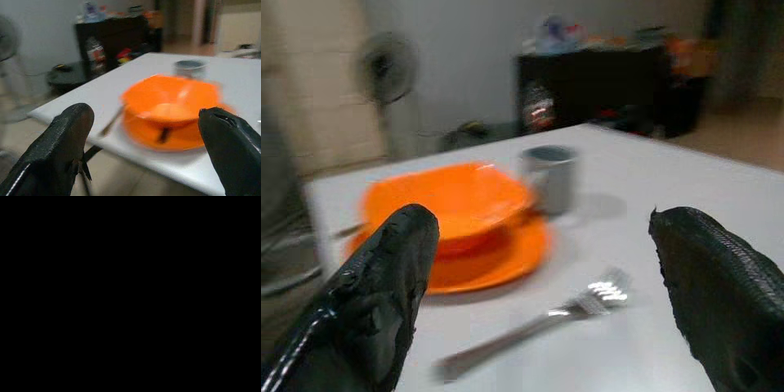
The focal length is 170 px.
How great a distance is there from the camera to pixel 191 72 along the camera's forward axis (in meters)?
0.468

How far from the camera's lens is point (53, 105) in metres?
0.522

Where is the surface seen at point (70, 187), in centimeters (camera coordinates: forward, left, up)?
(7.1, 2.5, -3.8)

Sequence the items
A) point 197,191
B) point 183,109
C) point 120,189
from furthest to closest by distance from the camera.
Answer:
1. point 120,189
2. point 183,109
3. point 197,191

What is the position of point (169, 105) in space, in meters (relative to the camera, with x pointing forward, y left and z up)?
(0.400, -0.092, -0.019)

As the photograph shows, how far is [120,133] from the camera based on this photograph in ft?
1.205

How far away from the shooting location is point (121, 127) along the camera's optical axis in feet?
1.252

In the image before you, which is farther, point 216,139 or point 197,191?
point 197,191

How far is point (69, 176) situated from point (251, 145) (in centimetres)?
7.3

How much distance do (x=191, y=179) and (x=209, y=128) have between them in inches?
8.44

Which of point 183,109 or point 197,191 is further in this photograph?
point 183,109

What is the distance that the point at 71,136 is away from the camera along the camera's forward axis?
0.237 feet

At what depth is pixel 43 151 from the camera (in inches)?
2.33

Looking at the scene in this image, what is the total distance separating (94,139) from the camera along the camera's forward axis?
357 mm

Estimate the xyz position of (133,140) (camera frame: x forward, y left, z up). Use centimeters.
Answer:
(34.4, -0.5, -8.8)

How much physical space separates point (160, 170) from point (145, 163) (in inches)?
1.08

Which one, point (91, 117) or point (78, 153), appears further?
point (91, 117)

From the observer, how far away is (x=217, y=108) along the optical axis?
0.087 m

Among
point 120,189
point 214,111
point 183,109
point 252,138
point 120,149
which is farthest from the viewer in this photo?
point 120,189

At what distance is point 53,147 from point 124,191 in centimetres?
98.0

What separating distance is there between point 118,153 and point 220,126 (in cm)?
26.7

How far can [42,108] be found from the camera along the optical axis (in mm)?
512

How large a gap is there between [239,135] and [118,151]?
277mm
